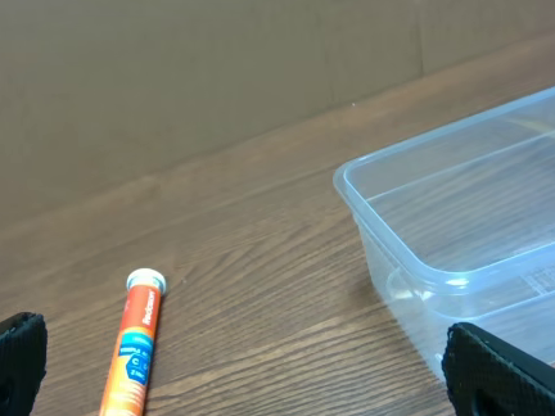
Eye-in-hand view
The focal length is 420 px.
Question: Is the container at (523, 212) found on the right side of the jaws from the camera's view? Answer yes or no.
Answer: yes

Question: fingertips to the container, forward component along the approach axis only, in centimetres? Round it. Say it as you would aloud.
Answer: twenty-three centimetres

